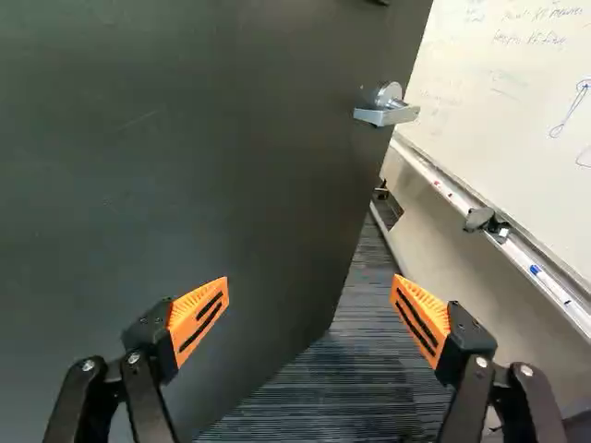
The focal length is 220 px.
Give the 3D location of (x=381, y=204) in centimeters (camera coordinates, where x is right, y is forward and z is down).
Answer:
(70.1, 196.1, -23.8)

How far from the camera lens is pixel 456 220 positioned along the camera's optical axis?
3.428 ft

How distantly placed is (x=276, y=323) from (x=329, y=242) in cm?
29.2

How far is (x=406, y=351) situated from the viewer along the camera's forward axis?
3.389ft

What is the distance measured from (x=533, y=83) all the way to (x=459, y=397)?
3.093ft

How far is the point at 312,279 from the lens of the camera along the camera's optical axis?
654 mm

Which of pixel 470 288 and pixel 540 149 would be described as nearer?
pixel 540 149

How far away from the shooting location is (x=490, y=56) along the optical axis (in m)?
0.741

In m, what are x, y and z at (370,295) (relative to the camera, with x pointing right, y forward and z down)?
(0.386, 1.257, 0.371)

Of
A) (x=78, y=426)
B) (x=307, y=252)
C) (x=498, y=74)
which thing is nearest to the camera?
(x=78, y=426)

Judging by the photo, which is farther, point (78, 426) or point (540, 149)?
point (540, 149)

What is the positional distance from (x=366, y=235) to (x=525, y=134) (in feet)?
3.641

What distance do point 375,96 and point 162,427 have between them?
0.503m

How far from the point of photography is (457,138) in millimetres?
905

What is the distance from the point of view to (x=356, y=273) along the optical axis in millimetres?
1376

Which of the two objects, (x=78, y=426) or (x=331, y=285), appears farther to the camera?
(x=331, y=285)

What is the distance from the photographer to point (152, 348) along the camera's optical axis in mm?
108

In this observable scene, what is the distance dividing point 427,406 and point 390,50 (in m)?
1.185

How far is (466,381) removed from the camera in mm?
92

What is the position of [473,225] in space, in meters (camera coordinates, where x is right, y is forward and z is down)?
(0.546, 0.699, -0.018)

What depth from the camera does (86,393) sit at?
87 millimetres

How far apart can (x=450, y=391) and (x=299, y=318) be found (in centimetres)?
76.0

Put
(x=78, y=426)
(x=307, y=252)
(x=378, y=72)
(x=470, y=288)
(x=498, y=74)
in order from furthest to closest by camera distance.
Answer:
1. (x=470, y=288)
2. (x=498, y=74)
3. (x=307, y=252)
4. (x=378, y=72)
5. (x=78, y=426)
